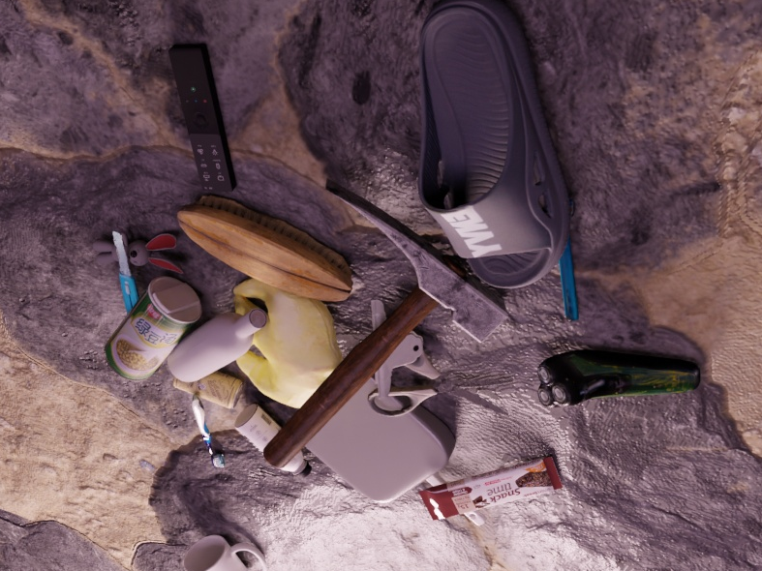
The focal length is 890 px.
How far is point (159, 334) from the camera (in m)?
0.99
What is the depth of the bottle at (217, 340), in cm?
98.7
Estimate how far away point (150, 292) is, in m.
1.07
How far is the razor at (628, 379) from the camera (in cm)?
86.6
